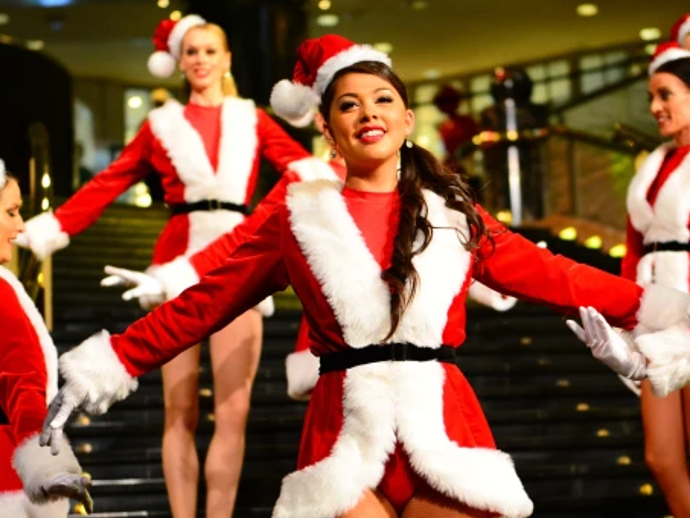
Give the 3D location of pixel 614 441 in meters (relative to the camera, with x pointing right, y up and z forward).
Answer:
(1.24, -0.84, 7.21)

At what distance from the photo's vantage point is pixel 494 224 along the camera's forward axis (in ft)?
12.5

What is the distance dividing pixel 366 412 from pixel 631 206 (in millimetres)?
2533

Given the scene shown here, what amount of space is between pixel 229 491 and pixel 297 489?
8.45 ft

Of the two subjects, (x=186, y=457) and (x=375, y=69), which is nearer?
(x=375, y=69)

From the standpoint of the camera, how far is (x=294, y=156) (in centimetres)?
653

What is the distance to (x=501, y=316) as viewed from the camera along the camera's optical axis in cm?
958

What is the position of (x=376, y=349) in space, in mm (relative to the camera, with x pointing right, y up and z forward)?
(73, -206, 3595)

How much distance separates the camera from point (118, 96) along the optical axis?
82.4ft

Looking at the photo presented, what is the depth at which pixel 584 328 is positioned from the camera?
379 cm

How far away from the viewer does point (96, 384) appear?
12.3 feet

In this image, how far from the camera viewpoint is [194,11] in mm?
17979

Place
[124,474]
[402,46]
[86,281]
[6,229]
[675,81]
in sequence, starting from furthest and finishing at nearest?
1. [402,46]
2. [86,281]
3. [124,474]
4. [675,81]
5. [6,229]

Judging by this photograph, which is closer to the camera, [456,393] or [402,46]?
[456,393]

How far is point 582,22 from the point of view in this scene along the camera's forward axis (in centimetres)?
2157

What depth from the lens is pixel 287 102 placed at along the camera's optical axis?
4.02 meters

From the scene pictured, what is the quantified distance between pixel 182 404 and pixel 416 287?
2.70 m

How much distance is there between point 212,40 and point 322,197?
2.97 metres

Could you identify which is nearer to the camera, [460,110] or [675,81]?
[675,81]

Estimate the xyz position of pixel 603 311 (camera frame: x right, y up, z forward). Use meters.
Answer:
(0.64, -0.13, 3.86)

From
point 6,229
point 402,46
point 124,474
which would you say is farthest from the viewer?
point 402,46

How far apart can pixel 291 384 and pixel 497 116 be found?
8998 mm

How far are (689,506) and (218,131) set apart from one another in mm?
2410
